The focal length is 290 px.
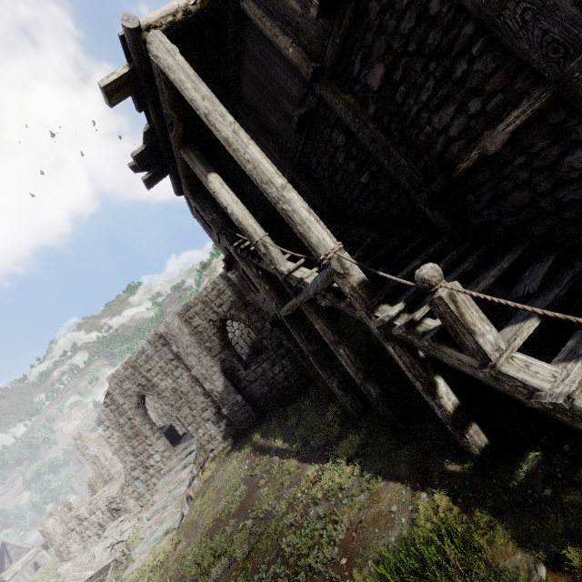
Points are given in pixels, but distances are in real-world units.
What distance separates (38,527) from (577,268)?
27.6 m

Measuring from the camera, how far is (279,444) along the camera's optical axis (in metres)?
11.9

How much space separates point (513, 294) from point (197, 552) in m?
12.0

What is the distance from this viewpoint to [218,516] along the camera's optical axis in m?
10.8

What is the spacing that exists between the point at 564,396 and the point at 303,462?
858 cm

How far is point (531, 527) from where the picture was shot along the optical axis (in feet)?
10.8

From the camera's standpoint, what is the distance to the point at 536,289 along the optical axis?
3.61 metres

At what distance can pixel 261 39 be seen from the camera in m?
6.00

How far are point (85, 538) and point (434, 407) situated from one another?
23520mm

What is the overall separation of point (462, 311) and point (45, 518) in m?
25.7

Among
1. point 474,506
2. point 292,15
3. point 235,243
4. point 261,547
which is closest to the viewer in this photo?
point 474,506

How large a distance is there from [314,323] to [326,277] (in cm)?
217

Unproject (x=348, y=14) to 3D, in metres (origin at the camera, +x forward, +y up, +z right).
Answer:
(4.25, 4.04, 0.84)

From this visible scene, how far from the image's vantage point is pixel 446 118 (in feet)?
13.5

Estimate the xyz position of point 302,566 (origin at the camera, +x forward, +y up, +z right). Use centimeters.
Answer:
(518, -489, 20)

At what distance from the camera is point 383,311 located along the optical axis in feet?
14.6

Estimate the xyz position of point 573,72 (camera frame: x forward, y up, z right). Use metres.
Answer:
(2.78, 2.09, 2.69)

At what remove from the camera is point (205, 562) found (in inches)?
352

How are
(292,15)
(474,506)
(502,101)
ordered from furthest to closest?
(292,15) → (474,506) → (502,101)

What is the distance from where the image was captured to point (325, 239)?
459 cm

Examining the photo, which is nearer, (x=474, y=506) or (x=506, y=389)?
(x=506, y=389)

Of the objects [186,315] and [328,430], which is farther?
[186,315]

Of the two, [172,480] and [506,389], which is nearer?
[506,389]
